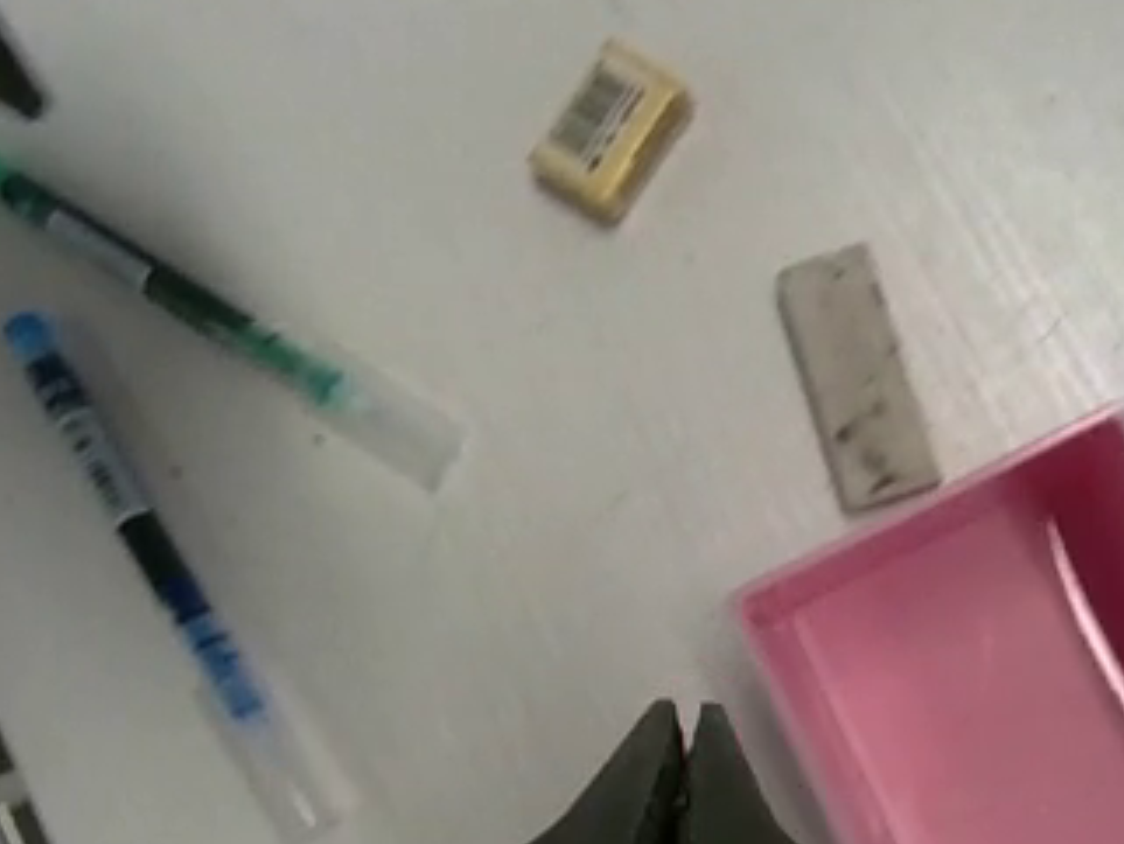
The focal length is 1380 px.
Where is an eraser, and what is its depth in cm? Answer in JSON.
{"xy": [838, 327], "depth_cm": 29.1}
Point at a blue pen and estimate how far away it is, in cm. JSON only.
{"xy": [246, 712], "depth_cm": 31.4}
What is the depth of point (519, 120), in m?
0.314
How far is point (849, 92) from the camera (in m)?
0.304
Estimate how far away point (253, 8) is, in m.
0.325
